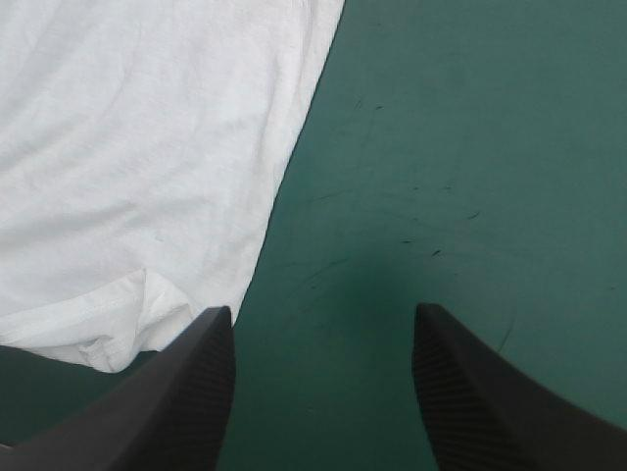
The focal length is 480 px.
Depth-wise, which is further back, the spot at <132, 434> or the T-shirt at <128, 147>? I'd go with the T-shirt at <128, 147>.
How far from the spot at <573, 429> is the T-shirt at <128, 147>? About 0.312 meters, straight-line.
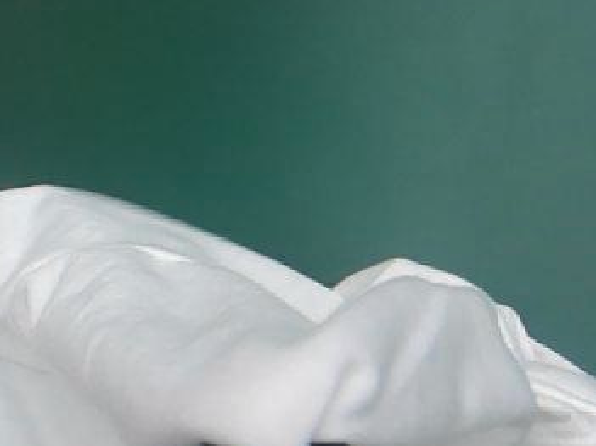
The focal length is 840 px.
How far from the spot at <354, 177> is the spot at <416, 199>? About 0.023 meters, straight-line.
